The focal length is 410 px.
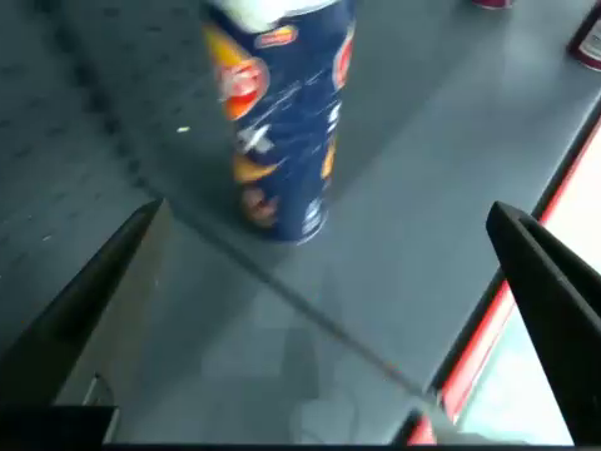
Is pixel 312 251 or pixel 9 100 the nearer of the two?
pixel 9 100

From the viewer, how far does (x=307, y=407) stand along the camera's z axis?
0.267m

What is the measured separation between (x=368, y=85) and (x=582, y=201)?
23.0cm

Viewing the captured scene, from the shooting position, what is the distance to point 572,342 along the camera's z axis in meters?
0.090

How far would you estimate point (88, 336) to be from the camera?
0.248ft

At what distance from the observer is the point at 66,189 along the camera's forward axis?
0.309m

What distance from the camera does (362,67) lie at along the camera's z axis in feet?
1.473

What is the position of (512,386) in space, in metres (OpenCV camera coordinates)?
(0.152, 0.116, 0.294)

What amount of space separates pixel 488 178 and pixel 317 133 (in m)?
0.205

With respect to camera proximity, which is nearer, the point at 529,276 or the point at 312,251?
the point at 529,276

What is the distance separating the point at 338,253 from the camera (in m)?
0.326

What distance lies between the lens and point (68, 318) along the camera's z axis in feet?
0.262

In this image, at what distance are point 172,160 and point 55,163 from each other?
97mm

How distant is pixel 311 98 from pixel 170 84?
185 millimetres

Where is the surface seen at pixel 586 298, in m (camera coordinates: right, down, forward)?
(0.066, 0.017, 0.095)

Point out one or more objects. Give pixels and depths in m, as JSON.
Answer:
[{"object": "blue can", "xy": [283, 119], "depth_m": 0.215}]

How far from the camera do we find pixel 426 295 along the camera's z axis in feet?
1.009

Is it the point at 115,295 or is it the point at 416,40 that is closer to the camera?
the point at 115,295
